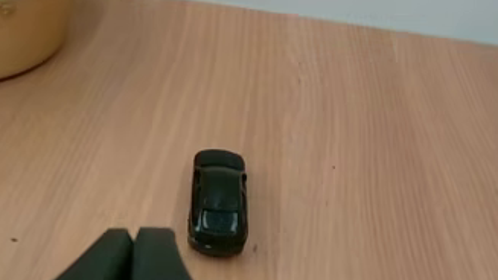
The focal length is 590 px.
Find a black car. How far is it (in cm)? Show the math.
Pixel: (217, 201)
Endpoints: (191, 203), (247, 203)
Apparent size = 247 − 191 = 56 px
Actual size ≈ 2.6 cm
Distance = focal length × actual size / apparent size = 590 × 2.6 / 56 = 27.4 cm
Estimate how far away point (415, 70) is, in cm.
42.7
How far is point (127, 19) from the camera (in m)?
0.449
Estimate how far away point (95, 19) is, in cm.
44.4
